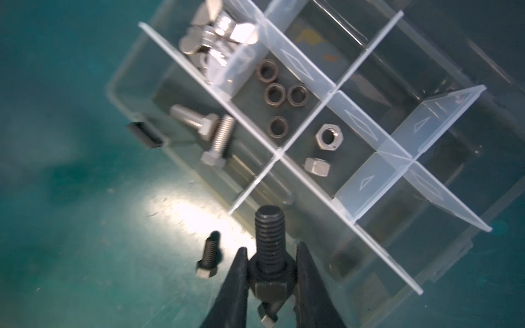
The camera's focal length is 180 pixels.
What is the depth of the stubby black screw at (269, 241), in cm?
8.1
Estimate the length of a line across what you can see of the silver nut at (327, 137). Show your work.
True span: about 2.5 cm
Edge pixels: (315, 137), (343, 137)
Span in pixels = 343 - 315 = 28 px
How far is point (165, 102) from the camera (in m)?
0.20
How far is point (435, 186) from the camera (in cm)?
13.9
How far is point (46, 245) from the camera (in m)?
0.23
